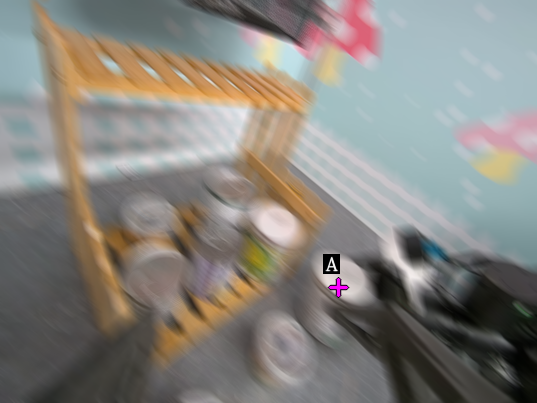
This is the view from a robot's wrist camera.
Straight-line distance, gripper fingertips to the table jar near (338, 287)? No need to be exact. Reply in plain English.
It measures 271 mm.
